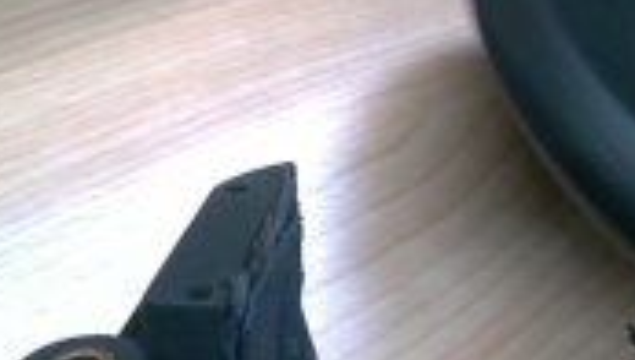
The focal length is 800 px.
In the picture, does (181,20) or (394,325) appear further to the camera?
(181,20)

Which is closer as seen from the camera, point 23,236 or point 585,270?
point 23,236

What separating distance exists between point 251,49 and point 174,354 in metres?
0.115

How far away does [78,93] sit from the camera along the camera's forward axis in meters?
0.168

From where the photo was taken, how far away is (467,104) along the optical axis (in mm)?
187

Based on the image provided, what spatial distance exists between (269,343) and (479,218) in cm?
9.6

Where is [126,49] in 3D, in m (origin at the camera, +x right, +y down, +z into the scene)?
(-0.040, -0.027, 0.174)

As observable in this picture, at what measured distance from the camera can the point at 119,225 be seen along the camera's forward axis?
6.18 inches

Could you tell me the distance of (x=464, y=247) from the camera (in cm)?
17.0

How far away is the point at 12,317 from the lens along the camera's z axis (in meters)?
0.146

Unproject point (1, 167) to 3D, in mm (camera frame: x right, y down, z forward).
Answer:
(-59, -2, 158)

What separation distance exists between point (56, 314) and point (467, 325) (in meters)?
0.079

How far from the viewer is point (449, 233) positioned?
0.559ft

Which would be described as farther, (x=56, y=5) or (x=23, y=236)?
(x=56, y=5)

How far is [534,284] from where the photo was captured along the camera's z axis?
0.554 feet

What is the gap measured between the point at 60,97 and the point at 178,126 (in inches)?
0.92

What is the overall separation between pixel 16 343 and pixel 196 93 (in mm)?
61

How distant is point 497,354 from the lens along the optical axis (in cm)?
16.0

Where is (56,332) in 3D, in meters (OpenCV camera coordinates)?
(-0.046, 0.027, 0.146)

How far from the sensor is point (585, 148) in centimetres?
12.7

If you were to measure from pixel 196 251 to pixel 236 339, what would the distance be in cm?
1.1
